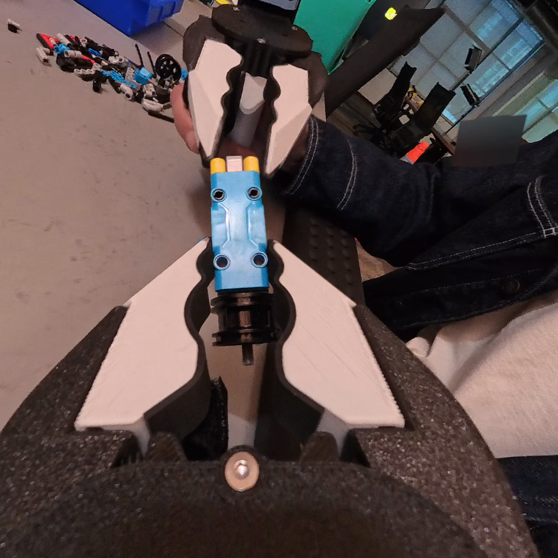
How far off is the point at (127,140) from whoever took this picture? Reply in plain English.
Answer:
Close to 278 mm.
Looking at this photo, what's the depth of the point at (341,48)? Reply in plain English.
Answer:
1220 mm or so.
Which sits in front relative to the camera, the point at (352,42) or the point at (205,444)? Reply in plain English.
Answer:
The point at (205,444) is nearer the lens.
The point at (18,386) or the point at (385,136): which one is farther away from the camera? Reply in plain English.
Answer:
The point at (385,136) sits farther back.
